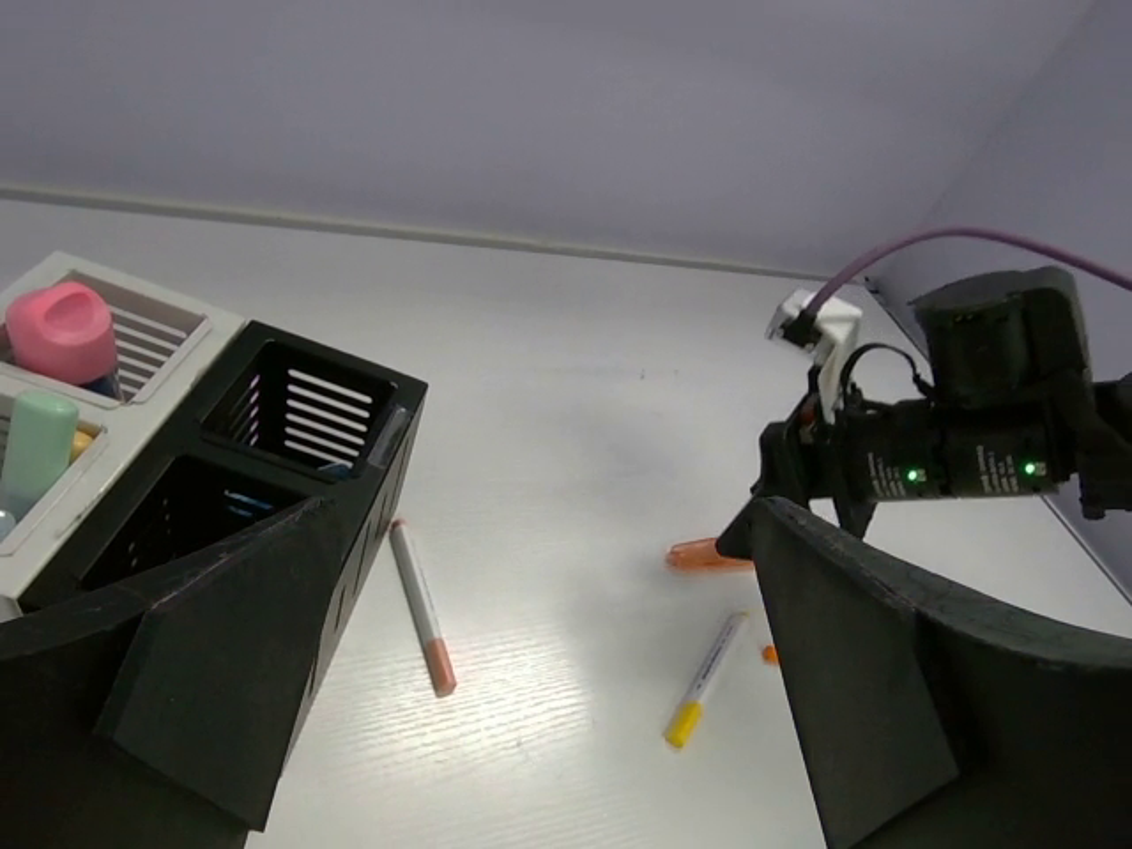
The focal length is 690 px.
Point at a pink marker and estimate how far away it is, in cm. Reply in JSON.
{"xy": [62, 328], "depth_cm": 31.9}
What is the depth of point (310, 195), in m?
0.691
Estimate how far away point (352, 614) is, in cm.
43.1
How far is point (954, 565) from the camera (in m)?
0.653
